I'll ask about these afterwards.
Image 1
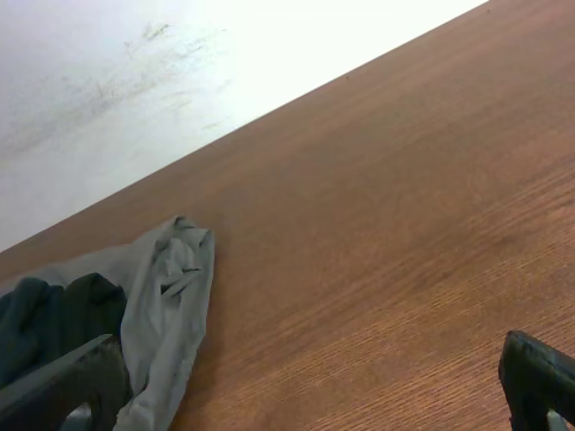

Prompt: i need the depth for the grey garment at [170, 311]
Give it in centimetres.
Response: about 31.5 centimeters

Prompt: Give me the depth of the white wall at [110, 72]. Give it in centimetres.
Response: about 54.3 centimeters

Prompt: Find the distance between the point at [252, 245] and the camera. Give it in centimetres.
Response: about 38.7 centimeters

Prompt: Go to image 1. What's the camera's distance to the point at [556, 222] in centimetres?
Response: about 26.0 centimeters

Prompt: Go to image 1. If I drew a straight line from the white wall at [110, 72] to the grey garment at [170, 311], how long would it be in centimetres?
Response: about 38.2 centimeters

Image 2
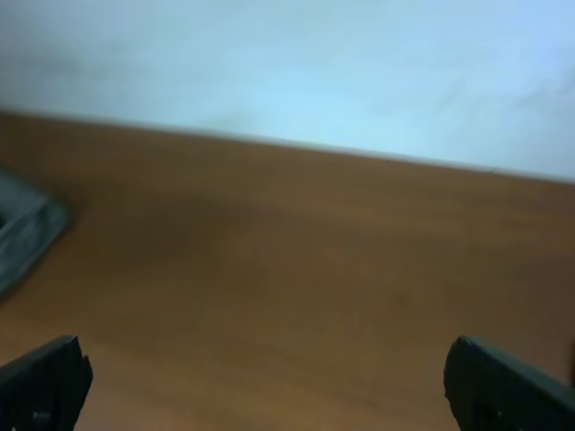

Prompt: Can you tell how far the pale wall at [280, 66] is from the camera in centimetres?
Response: about 59.8 centimeters

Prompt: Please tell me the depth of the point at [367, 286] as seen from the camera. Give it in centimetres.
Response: about 54.6 centimeters

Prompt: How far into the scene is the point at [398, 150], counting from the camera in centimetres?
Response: about 67.0 centimeters

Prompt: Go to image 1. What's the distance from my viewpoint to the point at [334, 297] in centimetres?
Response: about 29.8 centimeters

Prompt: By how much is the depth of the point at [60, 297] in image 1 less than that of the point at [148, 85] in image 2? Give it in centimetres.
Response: 38.2 centimeters

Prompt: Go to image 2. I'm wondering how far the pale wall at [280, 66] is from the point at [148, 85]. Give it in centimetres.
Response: about 26.0 centimeters

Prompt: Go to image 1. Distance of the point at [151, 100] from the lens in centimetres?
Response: about 57.2 centimeters

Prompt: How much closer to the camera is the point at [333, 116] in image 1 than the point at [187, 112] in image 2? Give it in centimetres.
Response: 21.0 centimeters

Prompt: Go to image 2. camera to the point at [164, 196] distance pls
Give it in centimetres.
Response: about 66.8 centimeters

